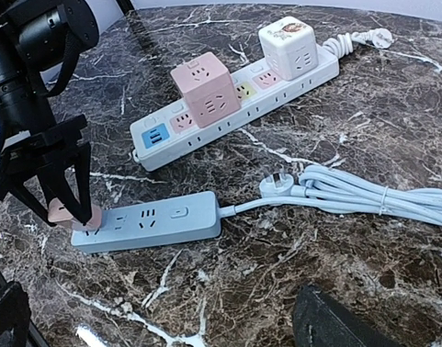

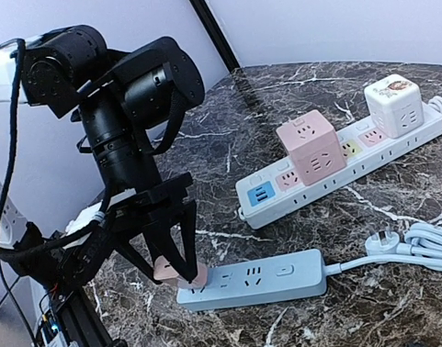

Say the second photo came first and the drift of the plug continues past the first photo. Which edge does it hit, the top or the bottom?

the top

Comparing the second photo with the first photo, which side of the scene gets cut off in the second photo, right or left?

right

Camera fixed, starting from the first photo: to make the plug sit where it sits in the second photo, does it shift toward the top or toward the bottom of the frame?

toward the bottom

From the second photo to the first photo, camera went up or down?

down

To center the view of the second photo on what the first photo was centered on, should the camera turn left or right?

right

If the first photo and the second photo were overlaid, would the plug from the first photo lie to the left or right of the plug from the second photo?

left

